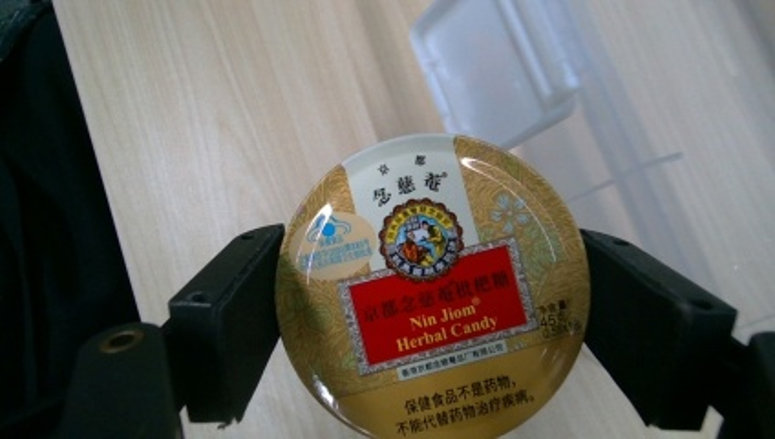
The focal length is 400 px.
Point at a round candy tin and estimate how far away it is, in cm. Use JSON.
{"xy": [432, 299], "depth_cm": 7.6}
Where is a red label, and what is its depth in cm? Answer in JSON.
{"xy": [417, 317], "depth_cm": 7.6}
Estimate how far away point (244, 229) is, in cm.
20.9
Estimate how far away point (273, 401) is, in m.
0.198
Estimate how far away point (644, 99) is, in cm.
22.8
